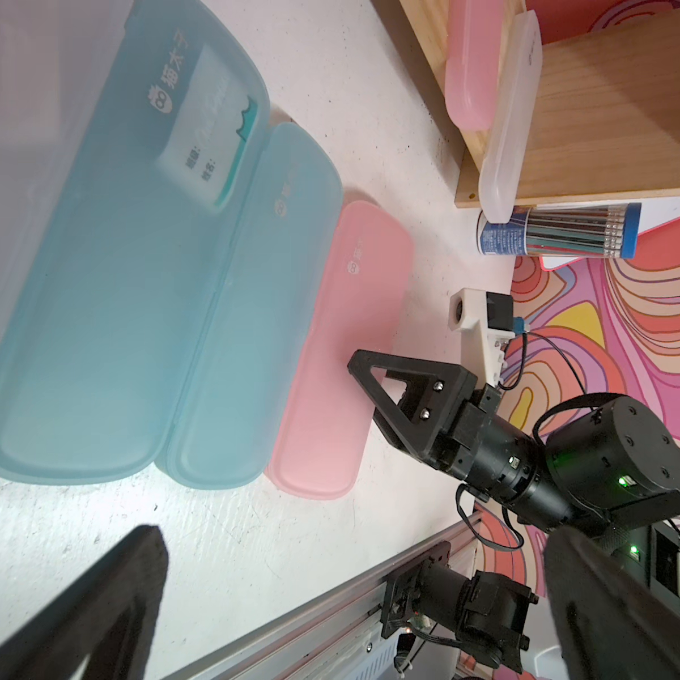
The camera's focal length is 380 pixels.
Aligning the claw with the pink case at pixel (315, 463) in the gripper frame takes 4.0 cm to the left and 13.7 cm down.
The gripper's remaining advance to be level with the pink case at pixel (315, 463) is 16.6 cm.
